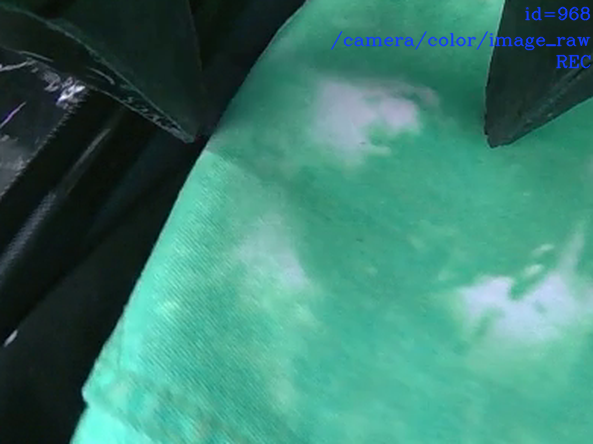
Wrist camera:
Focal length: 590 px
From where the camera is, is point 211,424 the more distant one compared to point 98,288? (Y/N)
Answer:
N
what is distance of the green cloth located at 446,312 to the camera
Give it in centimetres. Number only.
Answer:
12.8
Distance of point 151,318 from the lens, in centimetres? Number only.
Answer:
12.4
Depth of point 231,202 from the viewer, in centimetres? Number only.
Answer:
13.6
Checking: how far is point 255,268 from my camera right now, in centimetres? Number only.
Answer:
13.0
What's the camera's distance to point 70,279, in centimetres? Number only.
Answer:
13.6
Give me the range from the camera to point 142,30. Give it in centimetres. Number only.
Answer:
10.3
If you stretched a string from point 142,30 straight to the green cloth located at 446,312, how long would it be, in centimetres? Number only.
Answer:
8.3
